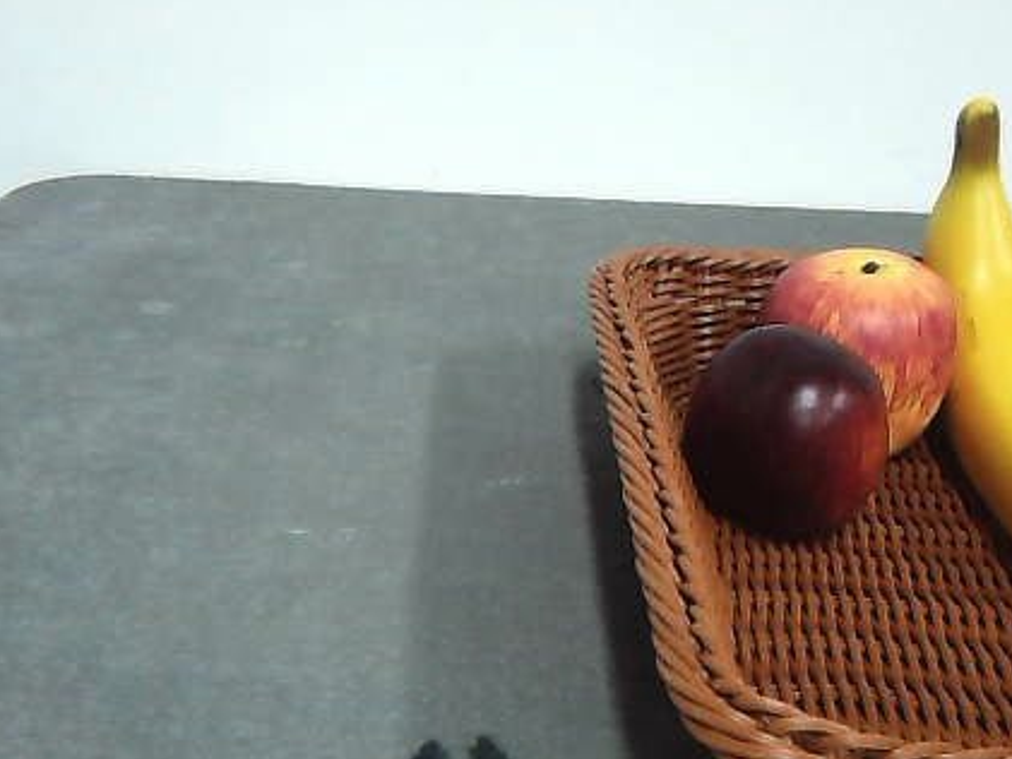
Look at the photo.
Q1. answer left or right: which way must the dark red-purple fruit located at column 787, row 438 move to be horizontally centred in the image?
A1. left

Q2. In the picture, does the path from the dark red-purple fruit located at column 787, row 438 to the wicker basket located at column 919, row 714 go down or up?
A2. down

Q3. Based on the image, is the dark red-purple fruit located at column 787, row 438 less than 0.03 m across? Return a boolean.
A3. False

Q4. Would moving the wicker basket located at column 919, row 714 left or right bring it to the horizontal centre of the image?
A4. left

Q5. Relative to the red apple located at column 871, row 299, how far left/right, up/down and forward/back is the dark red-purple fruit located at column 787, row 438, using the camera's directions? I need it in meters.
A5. left 0.039, down 0.049 and back 0.037

